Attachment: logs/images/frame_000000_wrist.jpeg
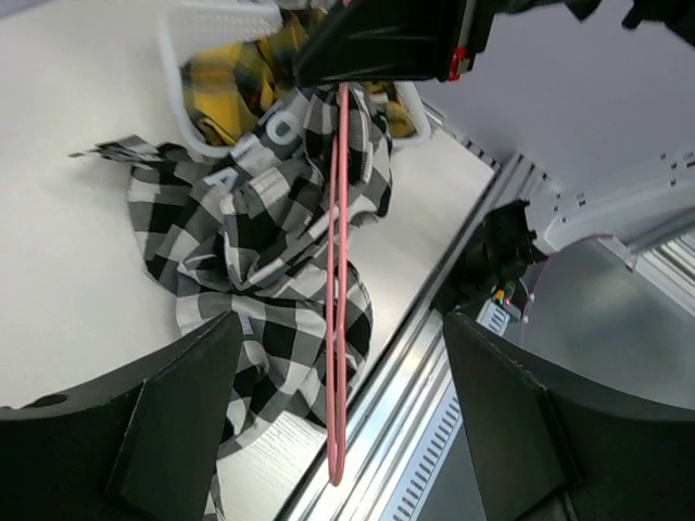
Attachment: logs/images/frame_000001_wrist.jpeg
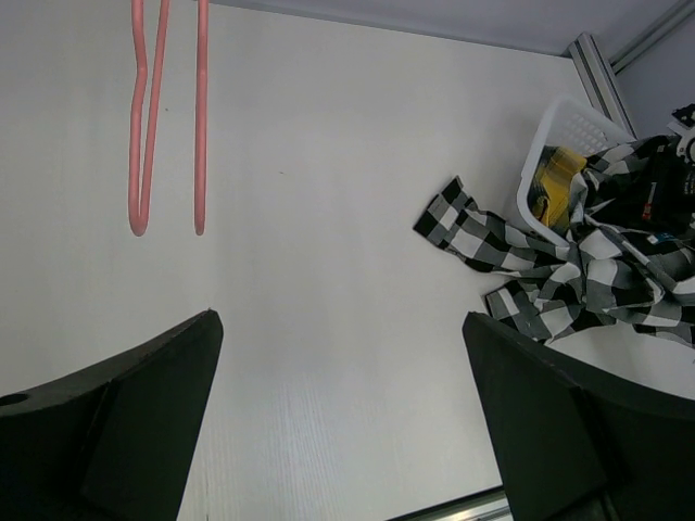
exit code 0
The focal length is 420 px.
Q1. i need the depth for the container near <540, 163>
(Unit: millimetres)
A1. As far as I can tell, the container near <540, 163> is 571 millimeters from the camera.

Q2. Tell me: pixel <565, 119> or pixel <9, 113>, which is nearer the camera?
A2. Looking at pixel <565, 119> and pixel <9, 113>, the camera sits closer to pixel <9, 113>.

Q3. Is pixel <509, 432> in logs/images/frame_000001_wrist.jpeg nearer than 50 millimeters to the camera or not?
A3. no

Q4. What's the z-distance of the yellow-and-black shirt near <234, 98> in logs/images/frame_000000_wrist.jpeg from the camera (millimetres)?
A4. From where the picture was taken, the yellow-and-black shirt near <234, 98> in logs/images/frame_000000_wrist.jpeg is about 523 millimeters away.

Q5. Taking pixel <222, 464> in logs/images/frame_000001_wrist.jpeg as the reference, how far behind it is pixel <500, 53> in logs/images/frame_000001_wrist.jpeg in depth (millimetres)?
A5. The range offset of pixel <500, 53> in logs/images/frame_000001_wrist.jpeg beyond pixel <222, 464> in logs/images/frame_000001_wrist.jpeg is 350 millimeters.

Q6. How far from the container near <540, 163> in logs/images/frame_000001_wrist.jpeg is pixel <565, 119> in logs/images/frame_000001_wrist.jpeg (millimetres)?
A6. The vector from pixel <565, 119> in logs/images/frame_000001_wrist.jpeg to the container near <540, 163> in logs/images/frame_000001_wrist.jpeg has a length of 132 millimeters.

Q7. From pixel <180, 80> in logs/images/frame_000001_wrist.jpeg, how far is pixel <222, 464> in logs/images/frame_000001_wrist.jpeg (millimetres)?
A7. The distance separating pixel <180, 80> in logs/images/frame_000001_wrist.jpeg and pixel <222, 464> in logs/images/frame_000001_wrist.jpeg is roughly 468 millimeters.

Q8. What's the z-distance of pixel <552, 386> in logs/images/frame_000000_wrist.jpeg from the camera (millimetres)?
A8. Pixel <552, 386> in logs/images/frame_000000_wrist.jpeg appears at a camera distance of 80 millimeters.

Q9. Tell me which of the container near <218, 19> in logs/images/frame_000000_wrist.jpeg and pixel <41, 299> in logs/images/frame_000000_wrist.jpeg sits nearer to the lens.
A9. From the camera's viewpoint, the closer of the container near <218, 19> in logs/images/frame_000000_wrist.jpeg and pixel <41, 299> in logs/images/frame_000000_wrist.jpeg is pixel <41, 299> in logs/images/frame_000000_wrist.jpeg.

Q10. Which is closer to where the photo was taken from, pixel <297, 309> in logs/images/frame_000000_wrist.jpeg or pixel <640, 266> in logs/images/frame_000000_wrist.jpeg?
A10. Pixel <297, 309> in logs/images/frame_000000_wrist.jpeg and pixel <640, 266> in logs/images/frame_000000_wrist.jpeg differ in depth, and the closer of them is pixel <297, 309> in logs/images/frame_000000_wrist.jpeg.

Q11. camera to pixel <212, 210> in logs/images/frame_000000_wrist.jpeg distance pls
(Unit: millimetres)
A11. Pixel <212, 210> in logs/images/frame_000000_wrist.jpeg appears at a camera distance of 501 millimeters.

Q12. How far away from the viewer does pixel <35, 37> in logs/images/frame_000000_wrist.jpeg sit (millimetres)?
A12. Pixel <35, 37> in logs/images/frame_000000_wrist.jpeg appears at a camera distance of 593 millimeters.

